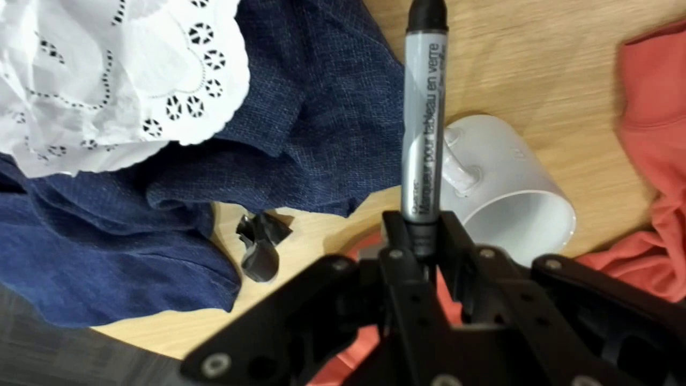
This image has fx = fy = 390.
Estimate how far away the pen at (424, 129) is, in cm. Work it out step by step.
Actual size: about 1.4 cm
Opposite edges: (404, 129), (443, 130)
Size in the image = sqrt((443 - 404)^2 + (130 - 129)^2) = 39 px
Distance = focal length * actual size / size in the image = 390 * 1.4 / 39 = 14.0 cm
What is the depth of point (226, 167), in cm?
33.4
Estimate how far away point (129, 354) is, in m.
1.74
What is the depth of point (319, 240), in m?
0.45
